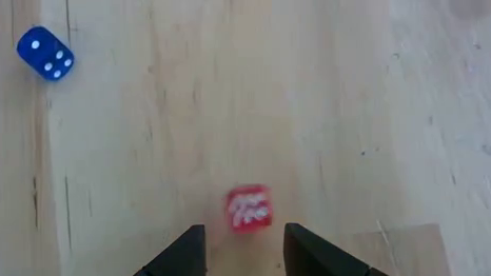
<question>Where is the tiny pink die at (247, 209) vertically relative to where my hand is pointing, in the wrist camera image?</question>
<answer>0.5 centimeters up relative to the gripper axis.</answer>
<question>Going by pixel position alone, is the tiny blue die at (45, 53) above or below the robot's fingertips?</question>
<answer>In the photo, the tiny blue die at (45, 53) is above the robot's fingertips.</answer>
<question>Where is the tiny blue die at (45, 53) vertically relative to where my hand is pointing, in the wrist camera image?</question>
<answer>5.8 centimeters up relative to the gripper axis.</answer>
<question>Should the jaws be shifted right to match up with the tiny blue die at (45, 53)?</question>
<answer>no</answer>
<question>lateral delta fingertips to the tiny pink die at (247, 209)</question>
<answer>Looks like 0.1 centimeters to the left.</answer>
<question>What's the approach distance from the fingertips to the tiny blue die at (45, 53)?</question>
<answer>Still 3.5 centimeters.</answer>
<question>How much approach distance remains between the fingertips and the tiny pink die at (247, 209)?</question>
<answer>Roughly 1.6 centimeters.</answer>
